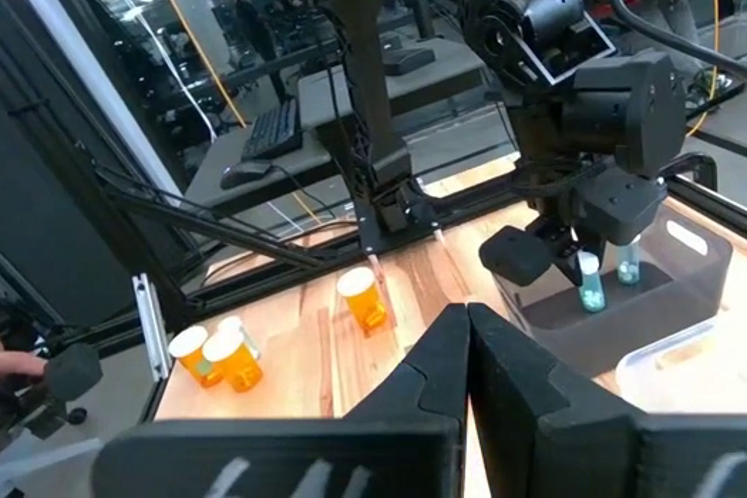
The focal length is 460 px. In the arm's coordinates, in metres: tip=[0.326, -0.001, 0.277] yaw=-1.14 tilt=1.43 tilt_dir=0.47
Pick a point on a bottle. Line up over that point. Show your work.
Bottle: at (591, 290)
Where the gripper would land: below the image
Gap right in the image: about 0.088 m
Gap up in the image: about 0.297 m
Image right, in the arm's axes = (cos(yaw), sin(yaw)) = (cos(-1.14), sin(-1.14)) = (0.418, -0.909)
Image up, in the arm's axes = (-sin(yaw), cos(yaw)) = (0.909, 0.418)
Move = gap right * image right + gap up * image up = 0.088 * (0.418, -0.909) + 0.297 * (0.909, 0.418) = (0.307, 0.044) m
Goal = tip + move = (0.326, -0.001) + (0.307, 0.044) = (0.633, 0.043) m
Length of the move = sqrt(0.307^2 + 0.044^2) = 0.310 m
Lined up before moving (within 0.02 m)? 0.310 >= 0.02, so no
